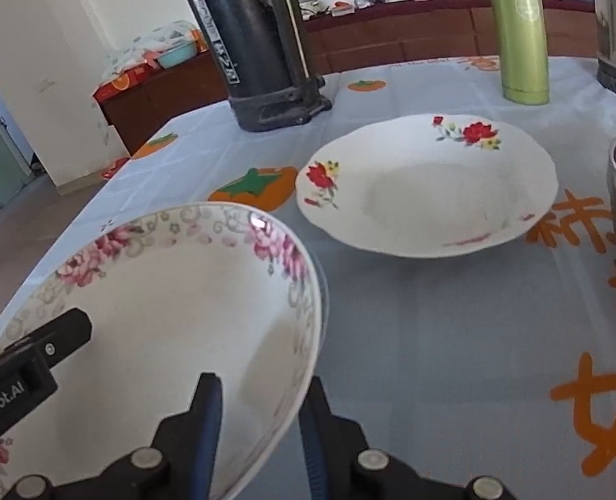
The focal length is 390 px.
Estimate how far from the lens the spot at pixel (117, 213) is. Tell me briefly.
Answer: I'd say 0.4 meters.
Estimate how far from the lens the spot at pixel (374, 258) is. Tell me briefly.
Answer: I'd say 0.2 meters.
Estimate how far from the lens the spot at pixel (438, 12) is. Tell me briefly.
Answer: I'd say 1.6 meters.
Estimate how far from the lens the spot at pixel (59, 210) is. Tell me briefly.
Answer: I'd say 3.1 meters.
